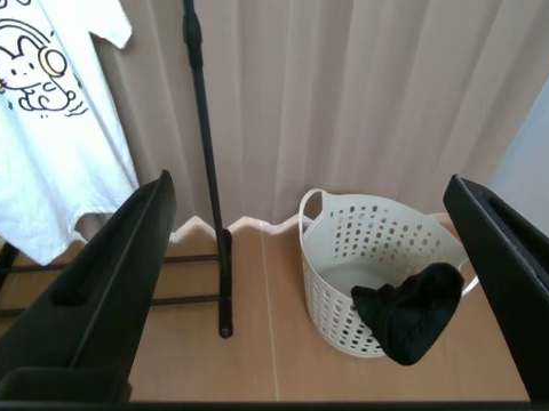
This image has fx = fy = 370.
**Question:** What's the range from the camera to the spot at column 262, row 171 in mm?
**Answer:** 1255 mm

**Question:** If I'm looking through this camera, how far away is the spot at column 165, row 290 in mm?
**Answer:** 1239 mm

**Question:** Depth reading at the spot at column 195, row 373 in mm?
**Answer:** 1054 mm

**Question:** Tell me if the spot at column 459, row 371 is beyond 700 mm from the camera.
**Answer:** Yes

